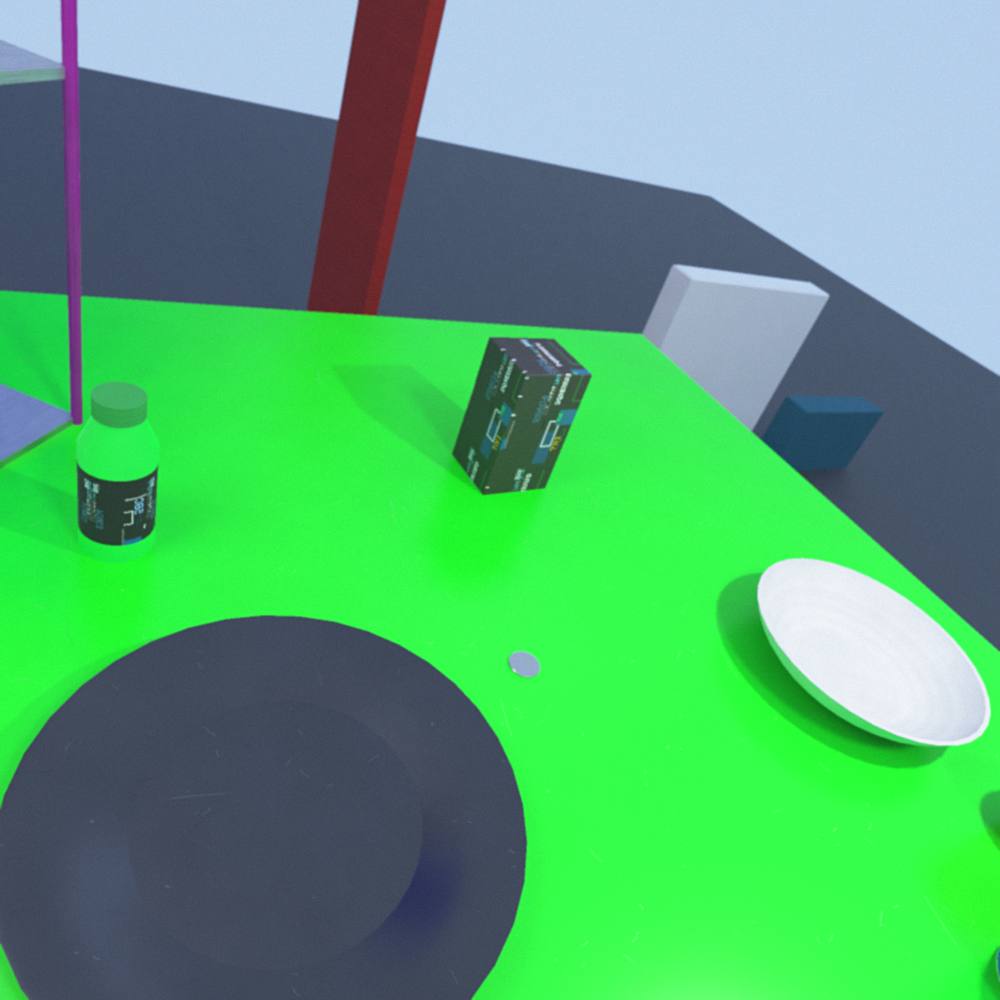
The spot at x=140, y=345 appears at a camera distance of 709 millimeters.
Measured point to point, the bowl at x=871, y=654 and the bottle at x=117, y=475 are 599 millimeters apart.
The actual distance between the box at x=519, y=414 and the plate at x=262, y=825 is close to 367 millimeters.
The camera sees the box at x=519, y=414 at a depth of 638 millimeters.
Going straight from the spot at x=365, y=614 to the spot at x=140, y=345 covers 369 millimeters.
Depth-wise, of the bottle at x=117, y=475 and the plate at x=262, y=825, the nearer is the plate.
